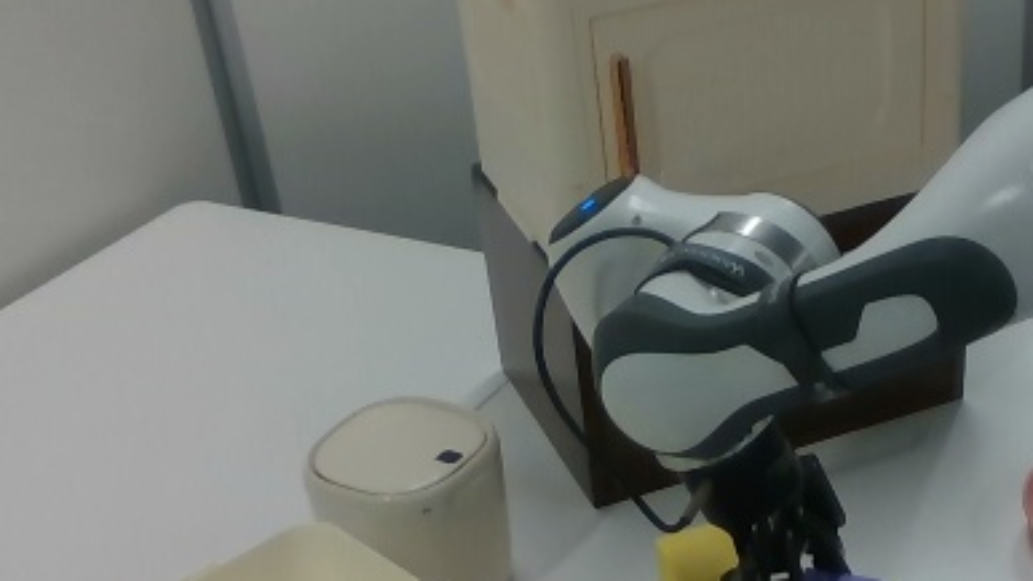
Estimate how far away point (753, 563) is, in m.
1.05
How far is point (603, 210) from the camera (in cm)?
96.2
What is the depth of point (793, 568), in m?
1.07
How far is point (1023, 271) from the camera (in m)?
0.77
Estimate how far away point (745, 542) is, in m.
1.06
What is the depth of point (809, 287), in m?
0.81
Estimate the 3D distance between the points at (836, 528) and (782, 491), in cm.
11.5
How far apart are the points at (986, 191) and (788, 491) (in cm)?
33.2
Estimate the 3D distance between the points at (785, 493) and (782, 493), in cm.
0.2
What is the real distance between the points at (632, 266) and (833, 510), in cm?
27.0
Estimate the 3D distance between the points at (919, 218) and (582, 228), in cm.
24.8
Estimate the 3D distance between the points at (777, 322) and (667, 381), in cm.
7.5
